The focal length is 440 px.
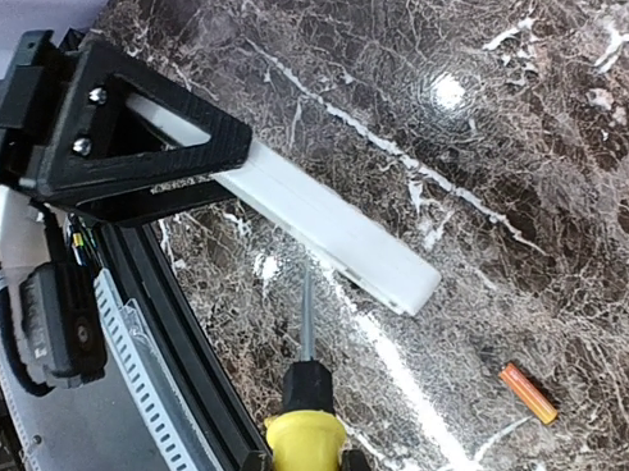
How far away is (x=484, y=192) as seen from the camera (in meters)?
0.246

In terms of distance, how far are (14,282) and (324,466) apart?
15.1cm

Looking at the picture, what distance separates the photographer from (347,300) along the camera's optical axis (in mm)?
287

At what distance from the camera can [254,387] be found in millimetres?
321

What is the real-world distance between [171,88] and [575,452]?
0.285m

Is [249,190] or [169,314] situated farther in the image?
[169,314]

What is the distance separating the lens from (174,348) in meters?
0.367

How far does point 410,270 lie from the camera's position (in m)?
0.156

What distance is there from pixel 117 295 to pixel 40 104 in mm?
306

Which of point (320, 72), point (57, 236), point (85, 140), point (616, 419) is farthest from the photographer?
point (320, 72)

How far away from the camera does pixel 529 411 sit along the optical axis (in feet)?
0.734

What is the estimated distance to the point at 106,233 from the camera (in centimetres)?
42.5

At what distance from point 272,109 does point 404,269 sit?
0.211 m

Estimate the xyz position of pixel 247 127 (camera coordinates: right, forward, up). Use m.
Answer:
(-0.025, 0.160, 0.041)

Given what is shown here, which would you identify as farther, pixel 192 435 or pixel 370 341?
pixel 192 435

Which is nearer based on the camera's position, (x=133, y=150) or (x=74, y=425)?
(x=133, y=150)

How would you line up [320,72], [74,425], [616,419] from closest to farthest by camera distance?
1. [616,419]
2. [320,72]
3. [74,425]

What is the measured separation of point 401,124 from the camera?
0.274 m

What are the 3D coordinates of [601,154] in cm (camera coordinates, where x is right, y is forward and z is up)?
(16.4, 21.1, 4.7)

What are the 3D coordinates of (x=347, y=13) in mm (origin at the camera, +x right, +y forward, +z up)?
(25, 297, 164)

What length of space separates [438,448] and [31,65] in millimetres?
299

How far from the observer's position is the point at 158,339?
0.377 m

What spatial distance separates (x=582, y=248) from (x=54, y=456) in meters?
0.651
